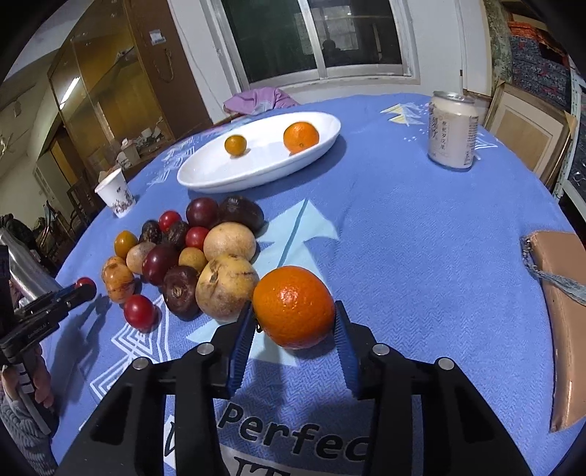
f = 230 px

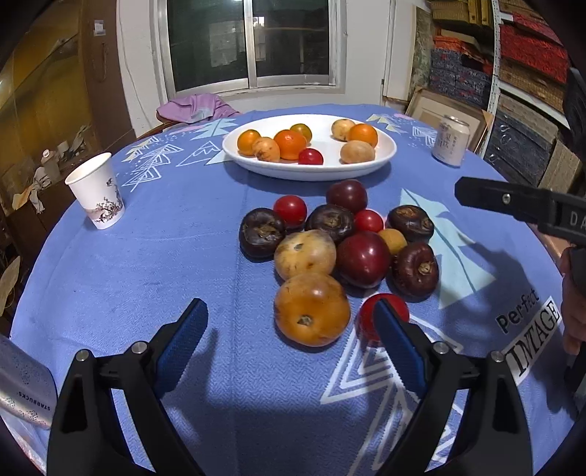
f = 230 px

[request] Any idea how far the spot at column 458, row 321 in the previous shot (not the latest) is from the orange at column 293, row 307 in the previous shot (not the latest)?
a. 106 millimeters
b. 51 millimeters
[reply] a. 106 millimeters
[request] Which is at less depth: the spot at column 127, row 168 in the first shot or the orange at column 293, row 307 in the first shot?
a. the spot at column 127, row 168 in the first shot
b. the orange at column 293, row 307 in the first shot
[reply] b. the orange at column 293, row 307 in the first shot
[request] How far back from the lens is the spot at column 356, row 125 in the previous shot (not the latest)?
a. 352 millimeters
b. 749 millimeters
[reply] a. 352 millimeters
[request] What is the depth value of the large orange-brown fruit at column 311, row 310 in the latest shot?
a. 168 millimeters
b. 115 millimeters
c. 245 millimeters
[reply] b. 115 millimeters
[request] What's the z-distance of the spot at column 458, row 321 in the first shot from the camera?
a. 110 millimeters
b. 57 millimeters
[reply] a. 110 millimeters
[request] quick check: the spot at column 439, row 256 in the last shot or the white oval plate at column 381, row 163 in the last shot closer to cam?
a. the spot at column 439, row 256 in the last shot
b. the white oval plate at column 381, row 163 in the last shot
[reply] a. the spot at column 439, row 256 in the last shot
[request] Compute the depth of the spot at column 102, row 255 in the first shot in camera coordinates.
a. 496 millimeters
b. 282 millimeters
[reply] b. 282 millimeters
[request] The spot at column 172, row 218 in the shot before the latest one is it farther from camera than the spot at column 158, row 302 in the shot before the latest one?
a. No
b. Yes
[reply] b. Yes
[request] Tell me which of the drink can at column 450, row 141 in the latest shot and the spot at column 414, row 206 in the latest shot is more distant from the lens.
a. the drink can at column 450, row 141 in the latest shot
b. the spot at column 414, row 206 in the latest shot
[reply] a. the drink can at column 450, row 141 in the latest shot
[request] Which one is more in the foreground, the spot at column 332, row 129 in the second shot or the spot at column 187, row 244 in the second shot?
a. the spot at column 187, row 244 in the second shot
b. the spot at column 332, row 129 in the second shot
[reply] a. the spot at column 187, row 244 in the second shot
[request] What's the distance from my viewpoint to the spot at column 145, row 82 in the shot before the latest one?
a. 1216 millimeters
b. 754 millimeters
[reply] b. 754 millimeters
